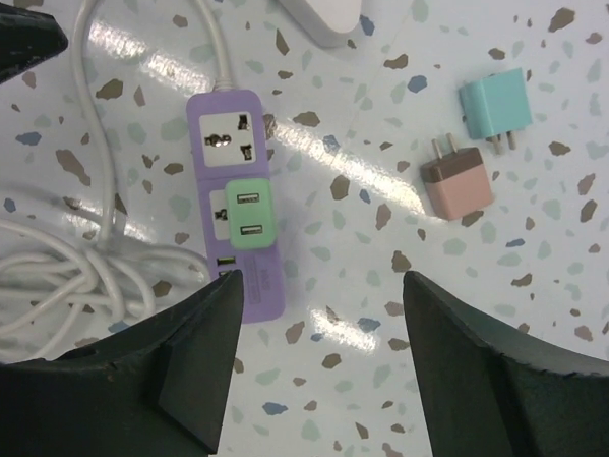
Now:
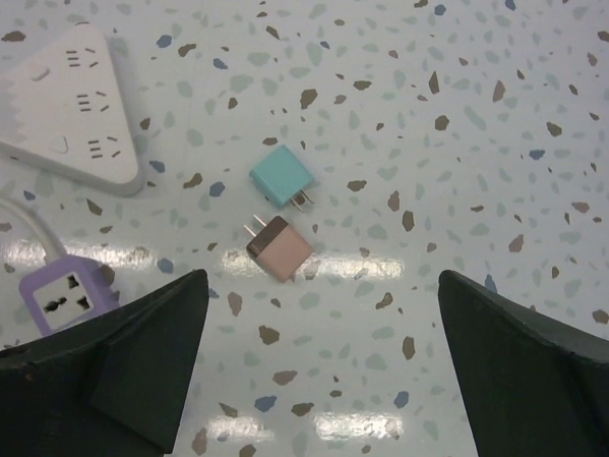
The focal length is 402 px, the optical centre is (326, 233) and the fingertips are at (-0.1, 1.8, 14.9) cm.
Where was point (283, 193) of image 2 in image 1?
[494, 126]
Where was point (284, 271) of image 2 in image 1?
[455, 211]
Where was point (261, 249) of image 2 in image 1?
[445, 177]
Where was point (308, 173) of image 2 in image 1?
[529, 115]
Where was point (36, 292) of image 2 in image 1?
[202, 118]
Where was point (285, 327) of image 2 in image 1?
[418, 262]
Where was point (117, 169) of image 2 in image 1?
[337, 11]
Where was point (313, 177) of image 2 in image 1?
[529, 121]
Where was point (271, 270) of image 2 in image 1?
[441, 202]
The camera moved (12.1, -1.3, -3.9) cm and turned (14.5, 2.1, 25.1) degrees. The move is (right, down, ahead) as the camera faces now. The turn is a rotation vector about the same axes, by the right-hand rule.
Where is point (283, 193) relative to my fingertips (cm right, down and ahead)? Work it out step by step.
Same point in image 1: (494, 126)
Lens distortion: small
Corrected for the turn = (494, 126) rotated by (-14.5, -2.1, -25.1) degrees = (433, 174)
Parallax in x = 433 - 283 = 150 px
Pixels from centre = 433 - 326 = 107 px
Depth = (focal length * move right - pixels from centre * move ahead) / parallax = (402 * 12.1 - 107 * (-3.9)) / 150 = (4864.2 - (-417.3)) / 150 = 5281.5 / 150 = 35.2 cm
Right of the camera = (x - centre x) * depth / focal length = (283 - 326) * 35.2 / 402 = -3.8 cm
Down from the camera = (y - centre y) * depth / focal length = (193 - 233) * 35.2 / 402 = -3.5 cm
From the fingertips = (right, down, depth) - fingertips = (-3.8, -3.5, 35.2) - (-0.1, 1.8, 14.9) = (-3.7, -5.3, 20.3) cm
If I closed now, would that point be between the fingertips? no
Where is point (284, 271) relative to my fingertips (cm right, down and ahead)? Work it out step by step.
Same point in image 1: (455, 211)
Lens distortion: small
Corrected for the turn = (455, 211) rotated by (-14.5, -2.1, -25.1) degrees = (440, 261)
Parallax in x = 440 - 284 = 156 px
Pixels from centre = 440 - 326 = 114 px
Depth = (focal length * move right - pixels from centre * move ahead) / parallax = (402 * 12.1 - 114 * (-3.9)) / 156 = (4864.2 - (-444.6)) / 156 = 5308.8 / 156 = 34.0 cm
Right of the camera = (x - centre x) * depth / focal length = (284 - 326) * 34.0 / 402 = -3.6 cm
Down from the camera = (y - centre y) * depth / focal length = (271 - 233) * 34.0 / 402 = 3.2 cm
From the fingertips = (right, down, depth) - fingertips = (-3.6, 3.2, 34.0) - (-0.1, 1.8, 14.9) = (-3.5, 1.4, 19.1) cm
If I closed now, would that point be between the fingertips? no
